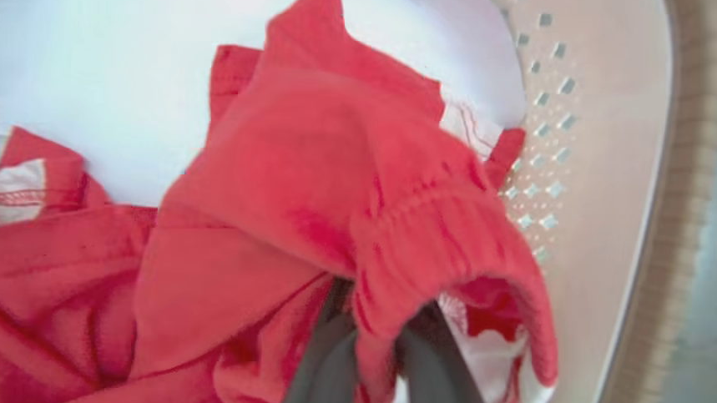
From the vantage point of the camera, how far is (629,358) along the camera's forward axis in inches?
3.62

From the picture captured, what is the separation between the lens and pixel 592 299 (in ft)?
0.347

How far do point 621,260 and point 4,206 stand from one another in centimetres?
20.8

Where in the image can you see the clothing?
(340, 190)

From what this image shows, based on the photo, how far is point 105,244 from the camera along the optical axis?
0.150 metres

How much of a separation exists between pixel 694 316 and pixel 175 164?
31.4 cm

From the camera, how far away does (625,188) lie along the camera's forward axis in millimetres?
105

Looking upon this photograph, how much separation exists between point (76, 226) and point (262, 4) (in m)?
0.105

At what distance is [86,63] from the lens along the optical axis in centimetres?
14.5

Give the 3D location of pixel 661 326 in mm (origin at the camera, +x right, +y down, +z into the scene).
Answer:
(69, 29, 87)

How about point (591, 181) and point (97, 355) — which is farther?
point (97, 355)

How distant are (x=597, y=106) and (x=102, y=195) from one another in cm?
17.1

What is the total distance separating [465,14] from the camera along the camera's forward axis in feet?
0.502

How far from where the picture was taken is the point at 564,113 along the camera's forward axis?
0.426 feet

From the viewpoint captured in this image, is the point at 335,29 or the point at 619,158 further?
the point at 335,29

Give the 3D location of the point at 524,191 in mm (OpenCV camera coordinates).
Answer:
(59, -3, 143)

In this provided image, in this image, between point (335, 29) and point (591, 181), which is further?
point (335, 29)

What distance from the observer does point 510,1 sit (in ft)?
0.461
